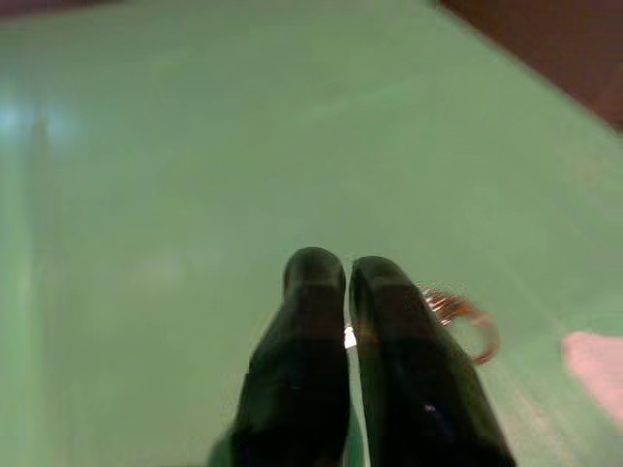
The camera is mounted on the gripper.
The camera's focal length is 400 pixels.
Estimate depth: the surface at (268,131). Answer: 27.0 centimeters.
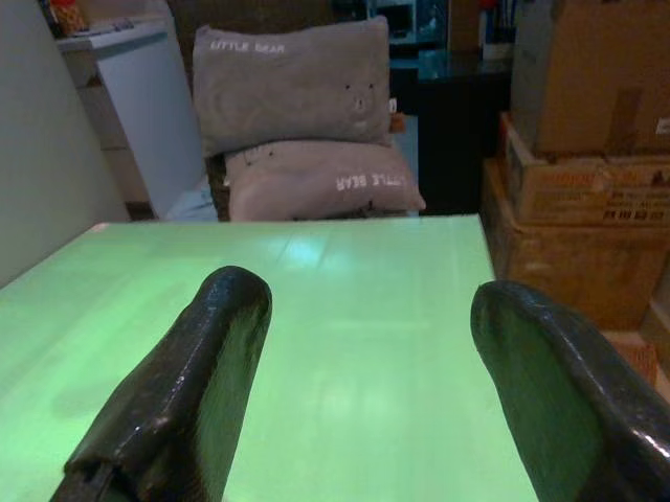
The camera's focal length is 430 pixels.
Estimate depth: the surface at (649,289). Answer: 98.5 centimeters.
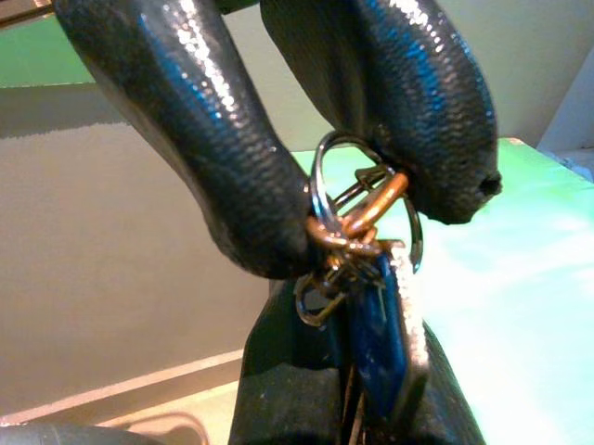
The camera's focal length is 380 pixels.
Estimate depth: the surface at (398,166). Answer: 6.3 centimeters.
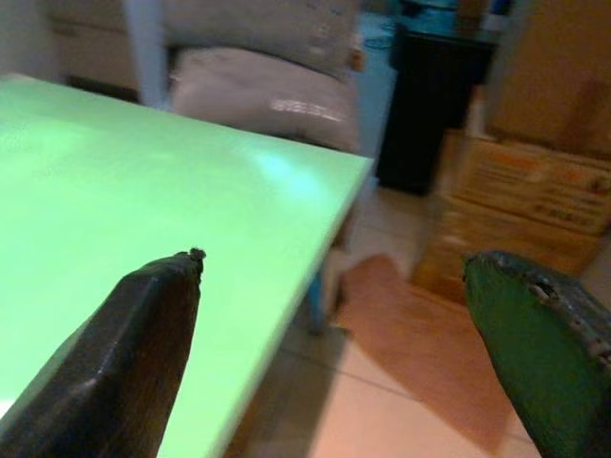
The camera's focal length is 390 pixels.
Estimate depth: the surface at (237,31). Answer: 82.2 centimeters.
